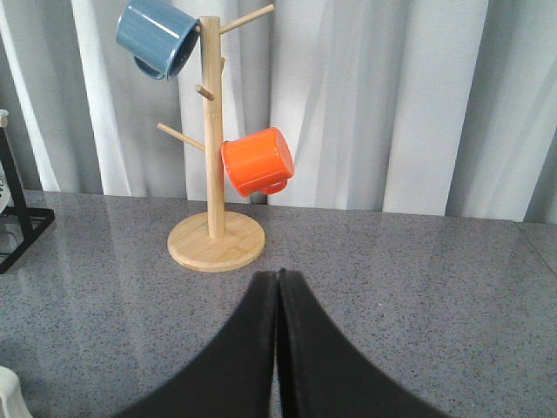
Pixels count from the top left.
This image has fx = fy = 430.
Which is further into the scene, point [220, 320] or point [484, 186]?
point [484, 186]
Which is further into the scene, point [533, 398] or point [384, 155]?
point [384, 155]
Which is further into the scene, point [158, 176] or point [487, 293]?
point [158, 176]
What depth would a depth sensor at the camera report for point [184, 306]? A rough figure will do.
approximately 48 centimetres
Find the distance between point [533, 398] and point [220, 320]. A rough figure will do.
approximately 31 centimetres
